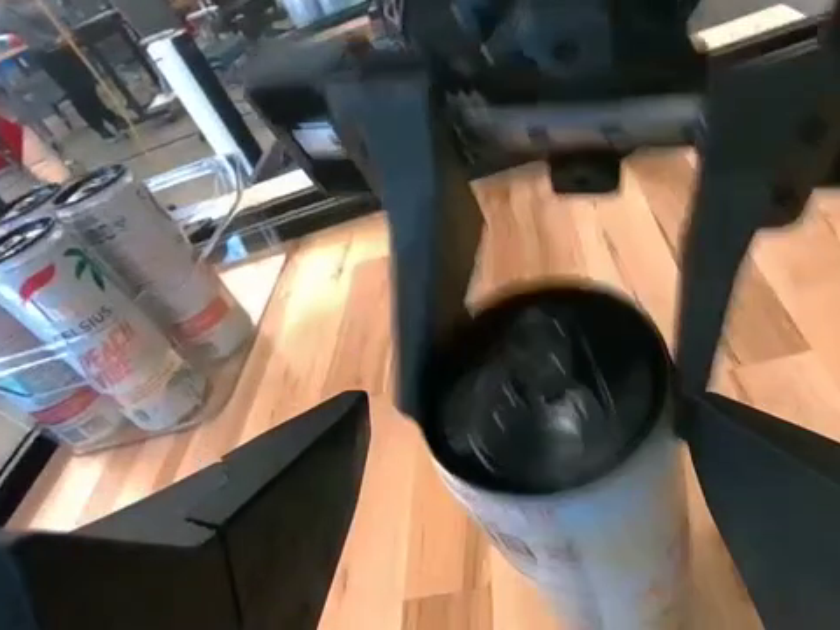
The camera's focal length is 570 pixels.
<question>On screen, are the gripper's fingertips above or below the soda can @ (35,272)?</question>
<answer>below</answer>
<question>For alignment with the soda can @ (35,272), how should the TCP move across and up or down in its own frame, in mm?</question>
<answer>left by 281 mm; down by 32 mm</answer>
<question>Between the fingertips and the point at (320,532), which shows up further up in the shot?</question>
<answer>the fingertips</answer>
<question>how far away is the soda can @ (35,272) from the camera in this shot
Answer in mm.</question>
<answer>approx. 336 mm</answer>
